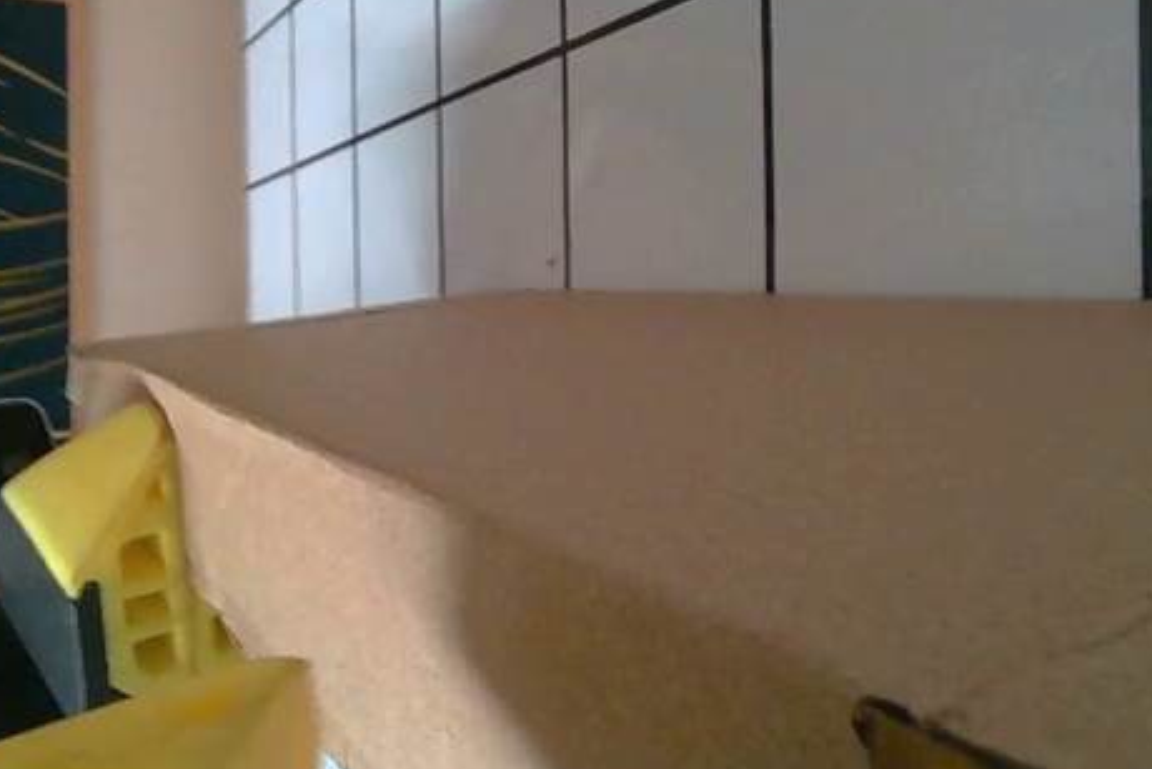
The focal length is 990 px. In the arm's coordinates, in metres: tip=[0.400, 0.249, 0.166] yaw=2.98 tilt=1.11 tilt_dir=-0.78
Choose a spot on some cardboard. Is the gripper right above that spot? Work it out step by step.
Cardboard: pixel (594, 554)
Spot straight below the gripper: (547, 703)
Gap right in the picture ≈ 0.011 m
Gap up in the picture ≈ 0.015 m
Picture right, in the arm's axes = (cos(yaw), sin(yaw)) = (cos(2.98), sin(2.98)) = (-0.987, 0.161)
Picture up, in the arm's axes = (-sin(yaw), cos(yaw)) = (-0.161, -0.987)
Move = gap right * picture right + gap up * picture up = 0.011 * (-0.987, 0.161) + 0.015 * (-0.161, -0.987) = (-0.013, -0.013) m
New position = tip + move = (0.400, 0.249) + (-0.013, -0.013) = (0.387, 0.236) m
Length of the move = sqrt((-0.013)^2 + (-0.013)^2) = 0.018 m
Lined up (within 0.02 m)? 0.018 < 0.02, so yes
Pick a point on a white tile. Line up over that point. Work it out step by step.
White tile: pixel (957, 41)
Spot straight below the gripper: (547, 703)
Gap right in the picture ≈ -0.053 m, ignoring height (the point only appears right of the landing spot because of the viewpoint)
Gap up in the picture ≈ 0.110 m
Picture right, in the arm's axes = (cos(yaw), sin(yaw)) = (cos(2.98), sin(2.98)) = (-0.987, 0.161)
Picture up, in the arm's axes = (-sin(yaw), cos(yaw)) = (-0.161, -0.987)
Move = gap right * picture right + gap up * picture up = -0.053 * (-0.987, 0.161) + 0.110 * (-0.161, -0.987) = (0.035, -0.117) m
New position = tip + move = (0.400, 0.249) + (0.035, -0.117) = (0.435, 0.132) m
Length of the move = sqrt(0.035^2 + (-0.117)^2) = 0.122 m
Lined up already (within 0.02 m)? 0.122 >= 0.02, so no
